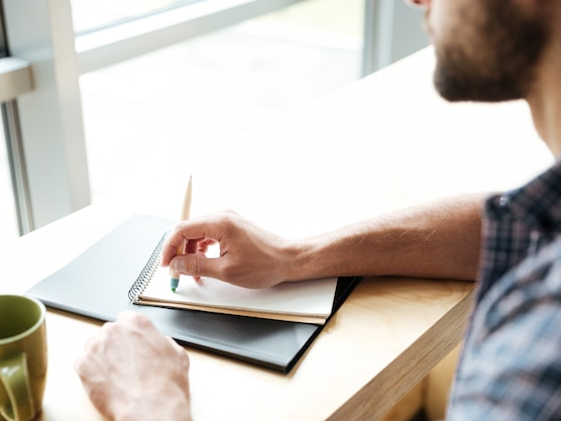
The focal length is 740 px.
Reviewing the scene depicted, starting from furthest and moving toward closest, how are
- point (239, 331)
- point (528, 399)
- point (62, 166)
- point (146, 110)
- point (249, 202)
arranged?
point (146, 110) → point (62, 166) → point (249, 202) → point (239, 331) → point (528, 399)

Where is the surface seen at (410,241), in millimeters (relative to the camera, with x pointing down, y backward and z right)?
(39, -932, 163)

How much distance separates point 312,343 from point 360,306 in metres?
0.09

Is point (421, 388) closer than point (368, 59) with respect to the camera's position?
Yes

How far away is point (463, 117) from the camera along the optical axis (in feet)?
4.66

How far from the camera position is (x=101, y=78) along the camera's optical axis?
321 cm

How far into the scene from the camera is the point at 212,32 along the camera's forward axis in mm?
1786

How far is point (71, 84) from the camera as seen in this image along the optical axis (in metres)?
1.39

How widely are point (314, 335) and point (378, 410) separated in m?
0.11

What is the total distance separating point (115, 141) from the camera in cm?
291

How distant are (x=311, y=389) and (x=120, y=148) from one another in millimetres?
2292

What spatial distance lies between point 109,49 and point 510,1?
1.04m

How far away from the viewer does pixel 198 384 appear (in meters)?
0.74

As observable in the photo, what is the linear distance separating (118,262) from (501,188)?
0.58 m

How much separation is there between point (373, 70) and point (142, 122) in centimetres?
105

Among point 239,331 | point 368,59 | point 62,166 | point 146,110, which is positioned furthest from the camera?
point 146,110

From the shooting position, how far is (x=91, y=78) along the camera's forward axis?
3.09m

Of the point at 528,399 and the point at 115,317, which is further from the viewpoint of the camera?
the point at 115,317

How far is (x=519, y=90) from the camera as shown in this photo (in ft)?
2.26

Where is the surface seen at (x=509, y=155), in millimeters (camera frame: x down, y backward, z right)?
(-93, -1263, 388)

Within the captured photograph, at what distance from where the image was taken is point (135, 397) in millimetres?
692

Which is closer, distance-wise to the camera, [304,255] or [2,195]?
[304,255]

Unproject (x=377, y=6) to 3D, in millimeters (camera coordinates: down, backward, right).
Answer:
(-678, -2464, 324)
